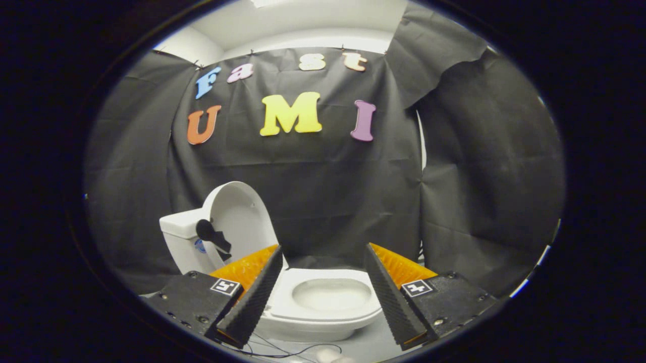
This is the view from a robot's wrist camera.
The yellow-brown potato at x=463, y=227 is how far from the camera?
I don't see the yellow-brown potato anywhere in the frame.
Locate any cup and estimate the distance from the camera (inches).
I'd need a view that shows the cup, and this one doesn't.
Is the black cloth wall at x=353, y=201 less than 32 inches from the camera? (yes/no)
no
In this picture, how far from the camera is the surface at x=409, y=157?
38.3 inches
